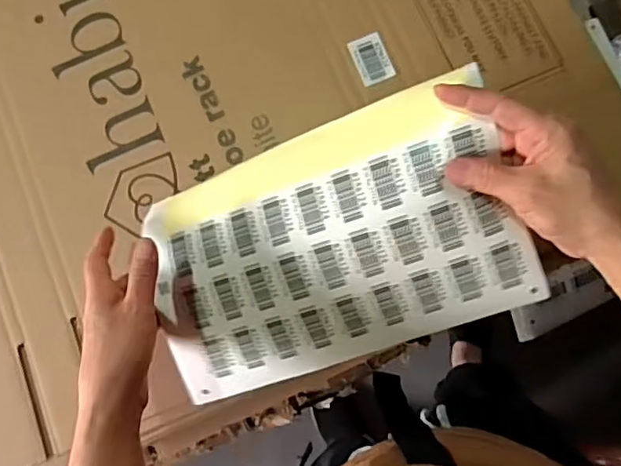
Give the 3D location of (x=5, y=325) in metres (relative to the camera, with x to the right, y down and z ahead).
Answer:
(-0.279, 0.084, 0.535)

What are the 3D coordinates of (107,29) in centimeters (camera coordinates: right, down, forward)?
(-19.8, -19.8, 57.4)

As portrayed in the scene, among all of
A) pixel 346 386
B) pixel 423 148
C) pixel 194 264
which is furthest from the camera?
pixel 346 386

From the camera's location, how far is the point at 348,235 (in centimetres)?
44.1

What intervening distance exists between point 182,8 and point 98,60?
0.10m

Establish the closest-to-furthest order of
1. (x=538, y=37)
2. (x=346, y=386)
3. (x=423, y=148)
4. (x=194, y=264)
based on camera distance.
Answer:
(x=423, y=148), (x=194, y=264), (x=538, y=37), (x=346, y=386)

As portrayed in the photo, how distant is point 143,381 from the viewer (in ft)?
1.40

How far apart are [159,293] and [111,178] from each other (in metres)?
0.13

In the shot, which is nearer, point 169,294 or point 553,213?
point 553,213

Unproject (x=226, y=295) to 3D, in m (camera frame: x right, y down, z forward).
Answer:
(-0.068, 0.050, 0.480)

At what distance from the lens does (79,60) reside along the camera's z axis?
0.57 m

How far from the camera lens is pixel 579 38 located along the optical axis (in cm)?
52.9

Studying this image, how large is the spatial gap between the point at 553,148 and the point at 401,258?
0.418ft

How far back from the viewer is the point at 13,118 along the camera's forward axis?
572 mm

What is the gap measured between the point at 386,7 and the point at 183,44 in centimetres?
19.5

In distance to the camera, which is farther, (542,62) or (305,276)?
(542,62)

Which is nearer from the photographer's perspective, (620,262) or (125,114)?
(620,262)

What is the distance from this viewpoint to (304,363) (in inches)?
19.12

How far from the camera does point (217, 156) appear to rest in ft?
1.79

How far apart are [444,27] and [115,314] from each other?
1.248 ft

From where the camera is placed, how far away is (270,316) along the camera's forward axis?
473 millimetres

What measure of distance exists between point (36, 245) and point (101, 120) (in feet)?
0.43

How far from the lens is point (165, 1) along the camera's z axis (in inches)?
22.50
